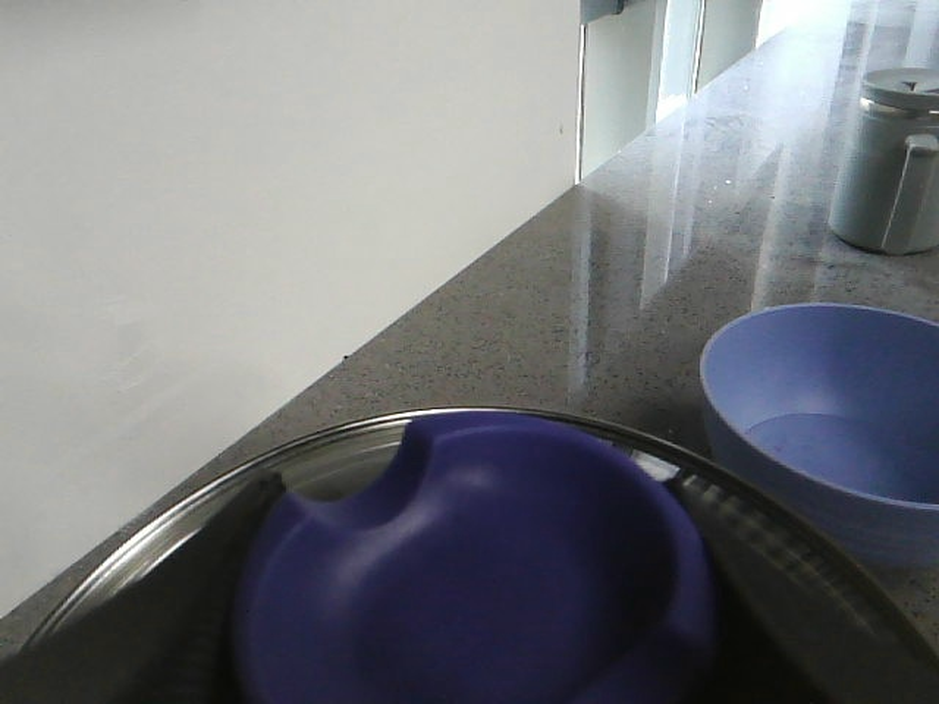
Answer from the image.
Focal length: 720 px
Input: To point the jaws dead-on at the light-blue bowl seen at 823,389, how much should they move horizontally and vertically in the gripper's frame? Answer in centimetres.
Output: Right by 20.0 centimetres, down by 10.4 centimetres.
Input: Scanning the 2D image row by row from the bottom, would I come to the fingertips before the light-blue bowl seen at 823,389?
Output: Yes.
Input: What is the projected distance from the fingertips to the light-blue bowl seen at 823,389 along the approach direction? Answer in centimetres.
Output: About 26.5 centimetres.
